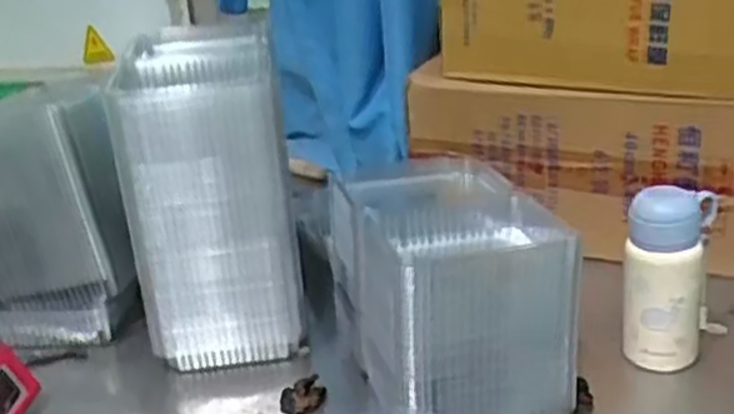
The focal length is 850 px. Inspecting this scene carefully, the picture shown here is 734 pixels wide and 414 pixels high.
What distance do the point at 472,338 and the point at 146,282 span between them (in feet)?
1.284

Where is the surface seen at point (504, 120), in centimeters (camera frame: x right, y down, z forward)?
(18.7, -11.7, 116.3)

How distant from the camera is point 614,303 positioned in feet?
3.943

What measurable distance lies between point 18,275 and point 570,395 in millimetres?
664

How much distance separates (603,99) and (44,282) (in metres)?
0.724

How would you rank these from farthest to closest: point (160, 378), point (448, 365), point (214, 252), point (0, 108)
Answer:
point (0, 108) > point (160, 378) > point (214, 252) > point (448, 365)

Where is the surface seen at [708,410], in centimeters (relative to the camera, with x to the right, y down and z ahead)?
(34.2, 20.4, 85.8)

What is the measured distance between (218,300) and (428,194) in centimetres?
26.2

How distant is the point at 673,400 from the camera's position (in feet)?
2.828

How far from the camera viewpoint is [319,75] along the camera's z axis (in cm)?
155.8

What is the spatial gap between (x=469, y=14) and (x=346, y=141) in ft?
1.134

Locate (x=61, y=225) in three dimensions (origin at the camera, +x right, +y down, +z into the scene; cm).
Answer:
(-36.2, 2.2, 99.6)

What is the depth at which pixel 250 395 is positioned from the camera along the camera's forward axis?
92.9 cm

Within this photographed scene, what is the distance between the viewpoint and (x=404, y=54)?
1310mm

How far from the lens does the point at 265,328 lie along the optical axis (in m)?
0.963

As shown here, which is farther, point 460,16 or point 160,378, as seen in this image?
point 460,16

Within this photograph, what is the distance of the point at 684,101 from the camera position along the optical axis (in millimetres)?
1025

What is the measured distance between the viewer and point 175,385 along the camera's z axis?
985 mm

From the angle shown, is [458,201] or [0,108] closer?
[458,201]

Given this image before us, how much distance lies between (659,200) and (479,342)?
0.236 m

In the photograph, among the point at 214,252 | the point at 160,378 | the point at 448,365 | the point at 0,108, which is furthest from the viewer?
the point at 0,108

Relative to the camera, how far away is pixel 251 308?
37.42 inches

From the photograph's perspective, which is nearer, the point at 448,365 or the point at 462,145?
the point at 448,365
